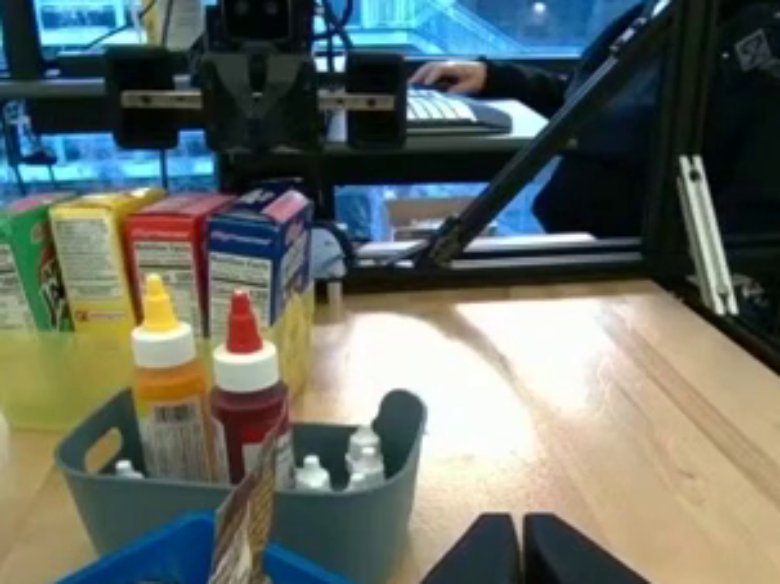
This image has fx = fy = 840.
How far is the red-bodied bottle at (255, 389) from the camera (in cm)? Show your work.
Real size ≈ 3.1 cm
Opposite edges: (212, 393), (287, 387)
Apparent size = √((287 − 212)² + (393 − 387)²) = 75 px
Distance = focal length × real size / apparent size = 840 × 3.1 / 75 = 34.7 cm
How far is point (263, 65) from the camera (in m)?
0.527
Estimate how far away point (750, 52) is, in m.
0.704
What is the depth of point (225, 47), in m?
0.533
